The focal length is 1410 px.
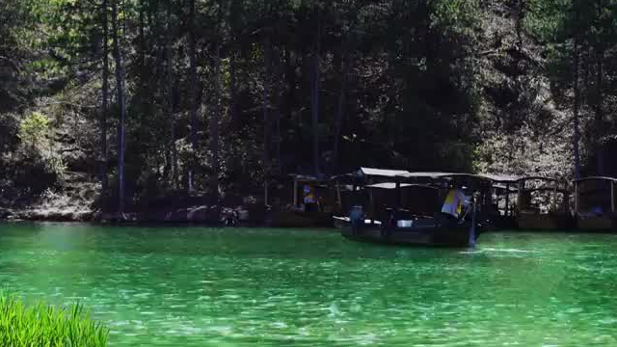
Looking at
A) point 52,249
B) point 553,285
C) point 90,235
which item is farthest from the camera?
point 90,235

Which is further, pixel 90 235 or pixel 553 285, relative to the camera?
pixel 90 235

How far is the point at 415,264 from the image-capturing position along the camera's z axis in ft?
170

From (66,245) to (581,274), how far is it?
24.8 metres

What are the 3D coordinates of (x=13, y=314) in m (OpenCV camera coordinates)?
(-3.56, 1.71, 17.24)

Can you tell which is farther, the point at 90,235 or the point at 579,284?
the point at 90,235

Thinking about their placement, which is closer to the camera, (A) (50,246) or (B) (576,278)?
(B) (576,278)

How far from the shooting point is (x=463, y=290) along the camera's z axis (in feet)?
131

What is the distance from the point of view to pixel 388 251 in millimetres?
60944

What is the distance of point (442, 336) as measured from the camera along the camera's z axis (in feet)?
91.5

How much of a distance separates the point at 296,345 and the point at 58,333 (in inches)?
358

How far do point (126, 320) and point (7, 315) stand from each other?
1267 cm

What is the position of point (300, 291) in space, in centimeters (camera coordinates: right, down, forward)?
(-22, 321, 3848)

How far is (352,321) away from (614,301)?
9.48 meters

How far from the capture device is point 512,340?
89.8 ft

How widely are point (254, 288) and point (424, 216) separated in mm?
28440

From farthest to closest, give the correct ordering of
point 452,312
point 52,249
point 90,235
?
point 90,235 > point 52,249 > point 452,312

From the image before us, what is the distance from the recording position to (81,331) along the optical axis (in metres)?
17.9

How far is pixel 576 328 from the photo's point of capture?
29980 mm

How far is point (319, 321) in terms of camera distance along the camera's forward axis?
99.7 feet

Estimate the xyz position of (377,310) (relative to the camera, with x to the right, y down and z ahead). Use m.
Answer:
(1.63, 3.25, 33.36)

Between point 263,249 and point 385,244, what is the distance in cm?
705

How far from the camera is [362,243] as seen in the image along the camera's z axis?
66.5 m
